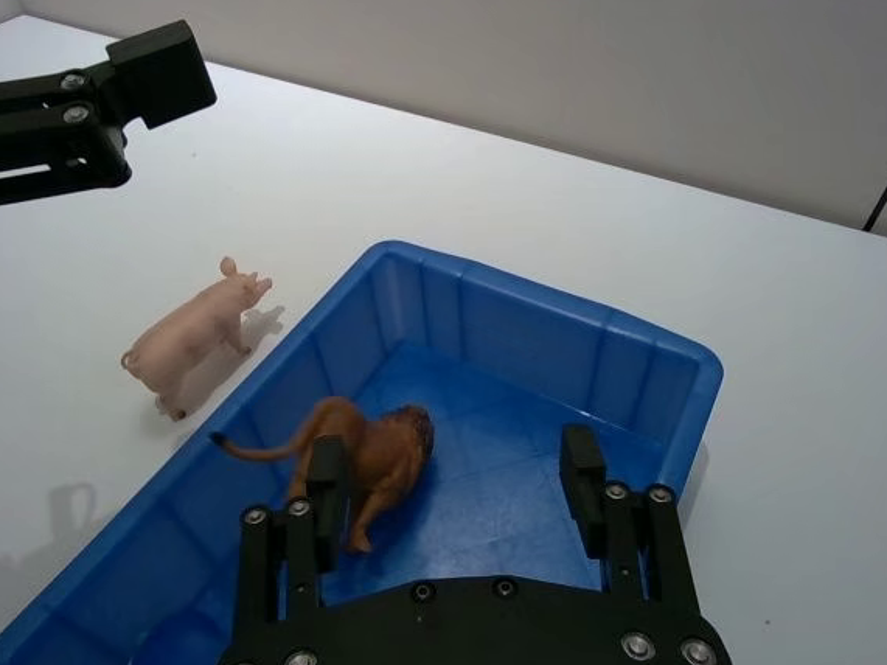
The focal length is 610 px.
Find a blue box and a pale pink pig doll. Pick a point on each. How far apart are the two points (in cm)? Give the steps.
Blue box: at (508, 358), depth ≈ 32.4 cm
Pale pink pig doll: at (194, 328), depth ≈ 32.8 cm
Gap in the image plane ≈ 16.9 cm
Depth gap = 32.8 − 32.4 = 0.4 cm
Total distance = √(gap in the image plane² + depth gap²) = √(16.9² + 0.4²) = 16.9 cm
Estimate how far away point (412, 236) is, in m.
0.439
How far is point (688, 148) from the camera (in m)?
0.451
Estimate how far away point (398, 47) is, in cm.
52.8
